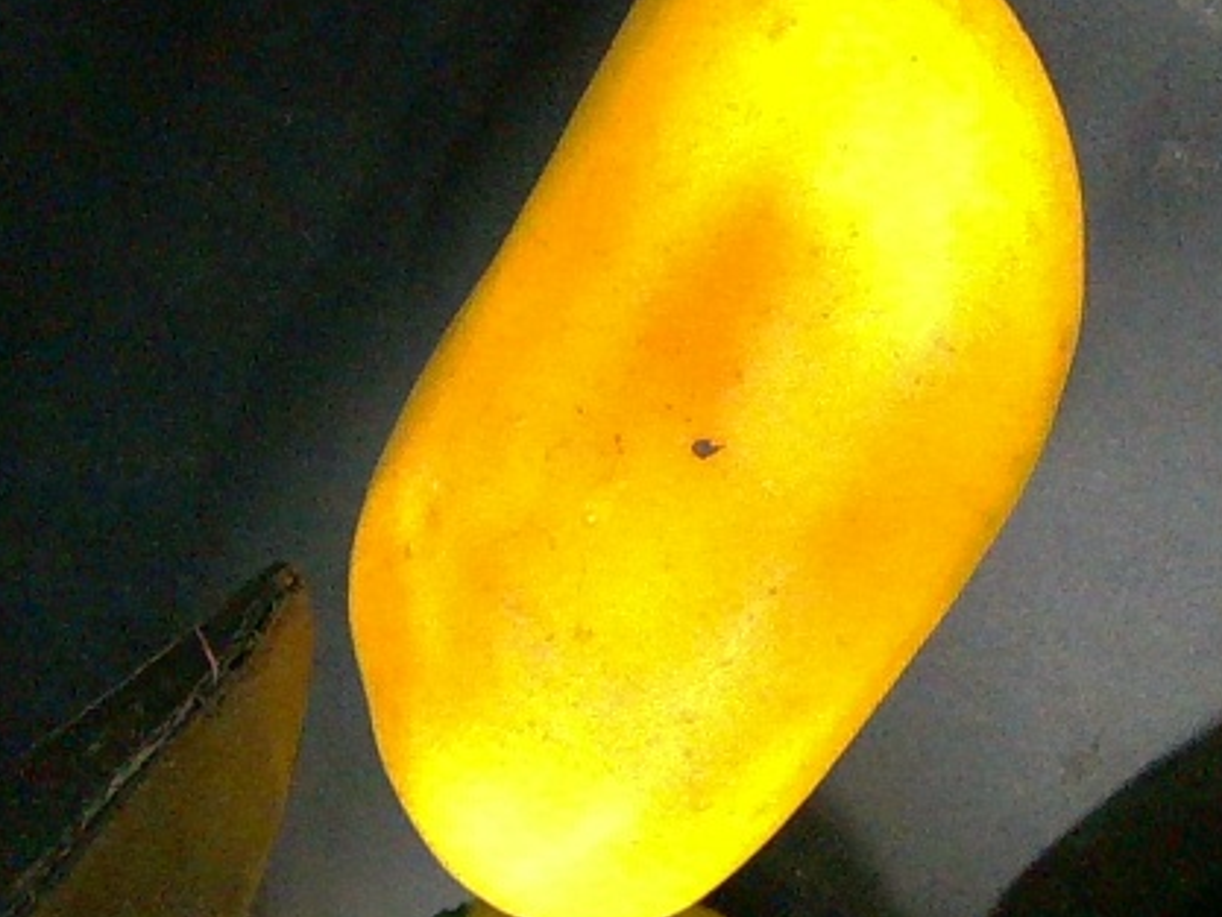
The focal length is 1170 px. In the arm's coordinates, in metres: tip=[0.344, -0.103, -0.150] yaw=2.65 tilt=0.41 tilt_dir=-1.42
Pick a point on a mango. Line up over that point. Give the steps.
Mango: at (722, 367)
Where the gripper would land: (799, 581)
Error right in the image: about -0.007 m
Error up in the image: about 0.020 m
Image right, in the arm's axes = (cos(yaw), sin(yaw)) = (cos(2.65), sin(2.65)) = (-0.882, 0.472)
Image up, in the arm's axes = (-sin(yaw), cos(yaw)) = (-0.472, -0.882)
Move = error right * image right + error up * image up = -0.007 * (-0.882, 0.472) + 0.020 * (-0.472, -0.882) = (-0.003, -0.021) m
Target = tip + move = (0.344, -0.103) + (-0.003, -0.021) = (0.341, -0.124) m
Length of the move = sqrt((-0.003)^2 + (-0.021)^2) = 0.021 m
Lined up before moving (within 0.02 m)? 0.021 >= 0.02, so no
